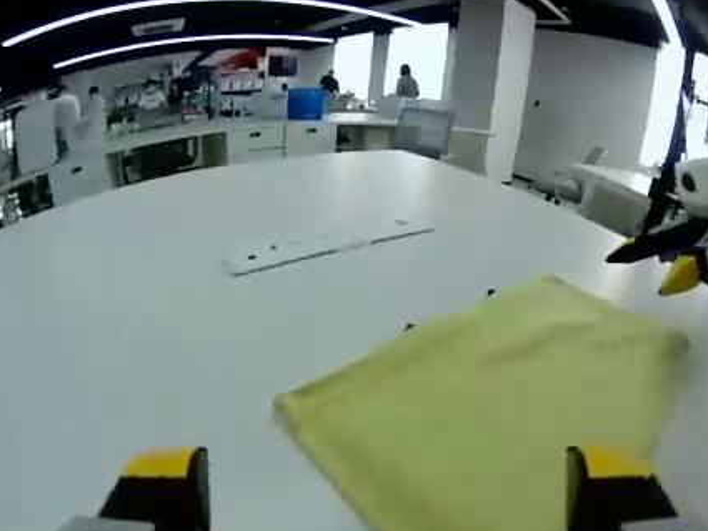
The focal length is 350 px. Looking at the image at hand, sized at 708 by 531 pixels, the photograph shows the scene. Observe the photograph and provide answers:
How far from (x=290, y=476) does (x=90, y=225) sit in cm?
61.7

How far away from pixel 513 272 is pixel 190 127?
2688 millimetres

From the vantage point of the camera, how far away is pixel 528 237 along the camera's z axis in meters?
0.531

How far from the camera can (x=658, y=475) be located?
0.476 feet

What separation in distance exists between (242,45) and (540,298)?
7124mm

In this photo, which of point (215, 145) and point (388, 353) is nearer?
point (388, 353)

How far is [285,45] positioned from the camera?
593.4cm

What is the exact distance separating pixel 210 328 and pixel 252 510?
172 mm

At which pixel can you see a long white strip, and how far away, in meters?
[327, 247], 0.440 meters

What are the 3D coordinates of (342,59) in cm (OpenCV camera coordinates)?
(-30.7, -411.8, 612.5)

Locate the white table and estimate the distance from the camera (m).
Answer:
[85,330], 0.270 m

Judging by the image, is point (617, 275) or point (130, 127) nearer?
point (617, 275)

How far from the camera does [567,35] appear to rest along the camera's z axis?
3429 mm

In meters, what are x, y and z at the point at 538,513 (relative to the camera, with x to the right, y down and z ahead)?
(0.104, 0.139, 0.142)

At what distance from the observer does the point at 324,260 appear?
41.4cm

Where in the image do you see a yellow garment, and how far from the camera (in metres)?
(493, 413), 0.211 metres

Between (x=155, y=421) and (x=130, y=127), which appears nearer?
(x=155, y=421)

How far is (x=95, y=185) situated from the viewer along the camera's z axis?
1652 mm

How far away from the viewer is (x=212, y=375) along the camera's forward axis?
0.239 metres

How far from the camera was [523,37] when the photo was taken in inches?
133.74
